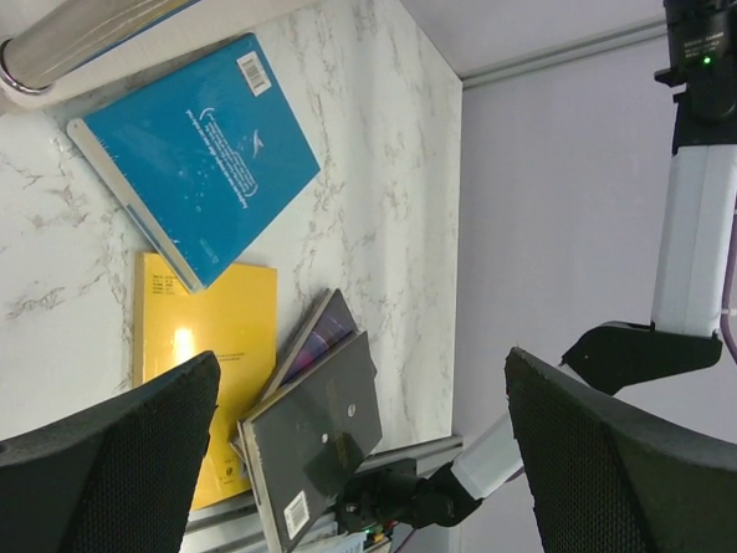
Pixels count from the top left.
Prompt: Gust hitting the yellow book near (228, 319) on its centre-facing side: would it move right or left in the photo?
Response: Left

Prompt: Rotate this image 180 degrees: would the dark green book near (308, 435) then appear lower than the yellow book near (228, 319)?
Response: No

